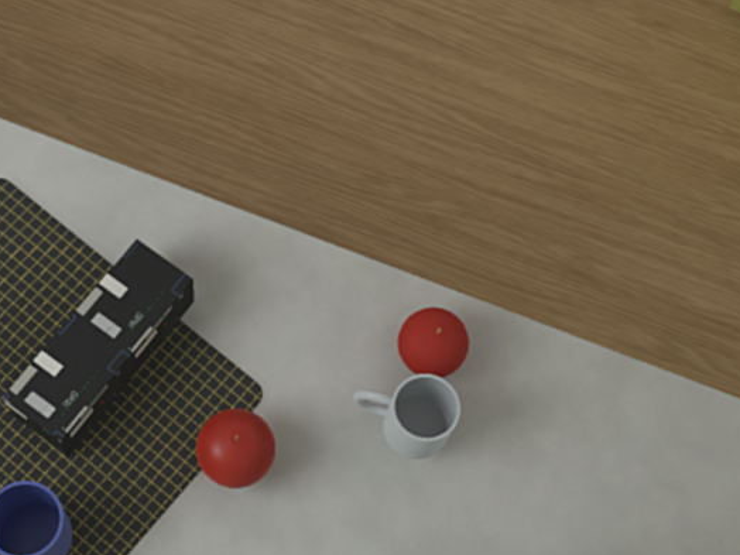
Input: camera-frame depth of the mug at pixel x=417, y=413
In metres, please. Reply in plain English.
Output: 1.50 m or so.
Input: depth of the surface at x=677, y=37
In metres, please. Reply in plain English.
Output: 2.39 m or so.
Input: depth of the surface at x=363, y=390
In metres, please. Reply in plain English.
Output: 1.44 m or so.
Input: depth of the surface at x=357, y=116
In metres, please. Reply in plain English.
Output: 2.29 m or so.
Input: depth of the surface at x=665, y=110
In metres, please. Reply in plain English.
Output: 2.34 m or so.
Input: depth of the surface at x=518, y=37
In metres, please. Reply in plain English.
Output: 2.36 m or so.
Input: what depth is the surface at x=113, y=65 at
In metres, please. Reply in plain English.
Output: Somewhere near 2.28 m.
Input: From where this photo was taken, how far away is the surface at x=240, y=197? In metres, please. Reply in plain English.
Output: 2.22 m from the camera.
